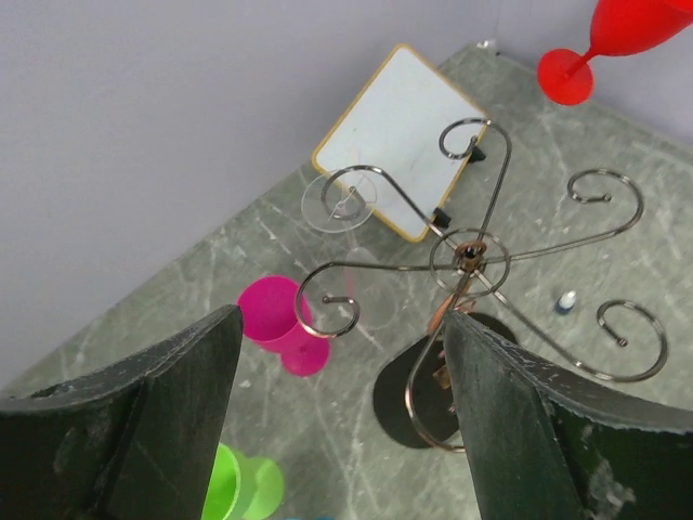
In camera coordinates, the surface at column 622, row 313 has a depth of 0.582 metres.
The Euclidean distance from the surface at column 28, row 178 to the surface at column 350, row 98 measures 0.516 metres.
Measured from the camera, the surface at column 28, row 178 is 0.505 metres away.
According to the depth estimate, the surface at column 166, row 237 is 0.703 metres from the camera.
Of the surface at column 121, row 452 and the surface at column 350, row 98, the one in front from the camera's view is the surface at column 121, row 452.
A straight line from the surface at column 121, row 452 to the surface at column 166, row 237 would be 0.686 metres long.
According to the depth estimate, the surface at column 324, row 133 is 0.795 metres from the camera.
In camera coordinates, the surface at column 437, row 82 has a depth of 0.734 metres.
